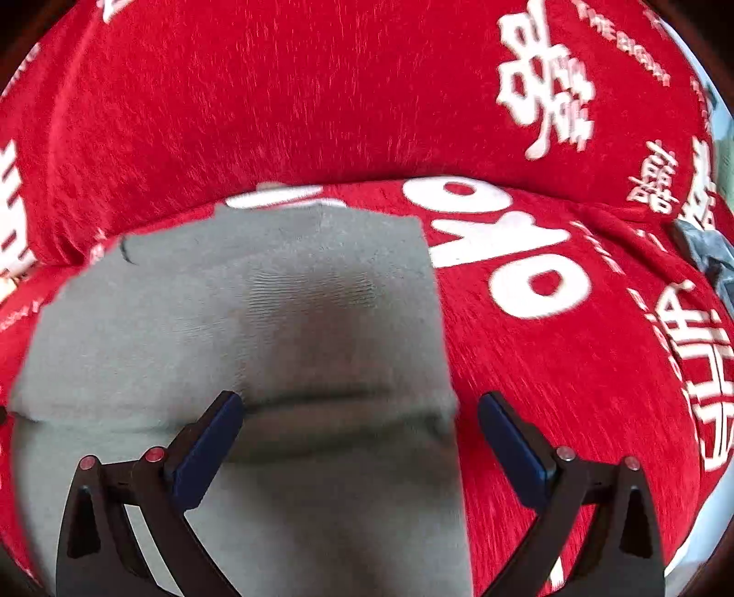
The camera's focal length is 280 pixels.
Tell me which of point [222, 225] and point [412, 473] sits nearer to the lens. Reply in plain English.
That would be point [412, 473].
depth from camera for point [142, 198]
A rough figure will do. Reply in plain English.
It's 0.22m away.
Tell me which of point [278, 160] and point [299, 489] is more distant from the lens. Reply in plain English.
Farther: point [278, 160]
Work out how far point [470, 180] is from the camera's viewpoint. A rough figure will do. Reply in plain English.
Roughly 0.28m.
